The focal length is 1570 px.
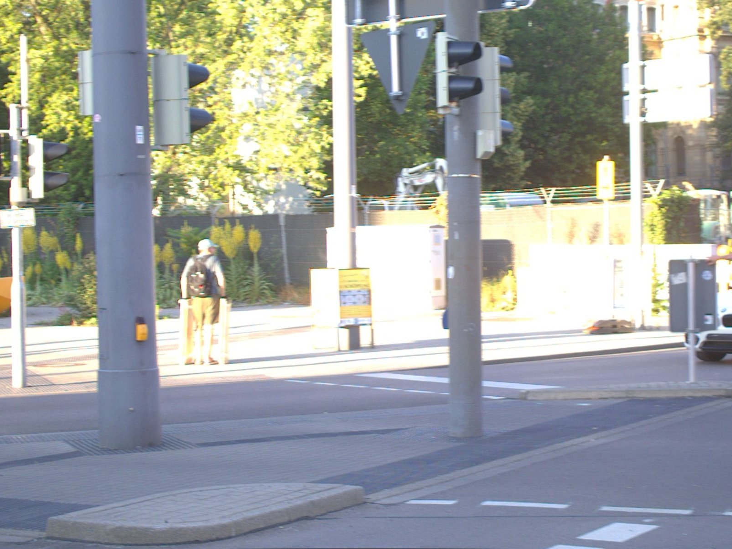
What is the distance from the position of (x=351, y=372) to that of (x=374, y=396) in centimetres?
408

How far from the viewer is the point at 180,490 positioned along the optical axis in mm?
10235

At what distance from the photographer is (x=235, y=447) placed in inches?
495

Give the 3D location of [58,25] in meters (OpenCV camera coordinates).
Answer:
(-11.15, -8.98, 56.81)

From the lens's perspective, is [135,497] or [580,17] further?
[580,17]

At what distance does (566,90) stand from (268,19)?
21.9m

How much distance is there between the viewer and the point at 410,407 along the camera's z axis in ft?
51.5

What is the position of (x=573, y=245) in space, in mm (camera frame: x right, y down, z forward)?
(4306, -597, 32652)

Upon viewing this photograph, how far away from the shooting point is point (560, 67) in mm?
74575

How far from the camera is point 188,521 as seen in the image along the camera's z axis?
27.8 ft

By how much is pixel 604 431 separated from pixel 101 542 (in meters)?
5.99

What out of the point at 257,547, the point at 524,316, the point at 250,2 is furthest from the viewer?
the point at 250,2

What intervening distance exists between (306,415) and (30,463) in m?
3.78

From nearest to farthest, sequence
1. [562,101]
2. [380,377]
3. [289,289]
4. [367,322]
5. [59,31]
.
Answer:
[380,377] → [367,322] → [289,289] → [59,31] → [562,101]

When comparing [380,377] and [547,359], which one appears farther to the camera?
[547,359]

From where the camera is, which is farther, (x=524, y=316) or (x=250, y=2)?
(x=250, y=2)

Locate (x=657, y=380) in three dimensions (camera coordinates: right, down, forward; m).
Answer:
(3.42, 1.24, 18.41)

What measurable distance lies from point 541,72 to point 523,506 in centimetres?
6402

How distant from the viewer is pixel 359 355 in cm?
2369

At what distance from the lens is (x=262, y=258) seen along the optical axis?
39903 mm

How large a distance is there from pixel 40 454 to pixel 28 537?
165 inches

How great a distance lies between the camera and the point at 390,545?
26.8 feet

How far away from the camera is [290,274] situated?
3941 cm
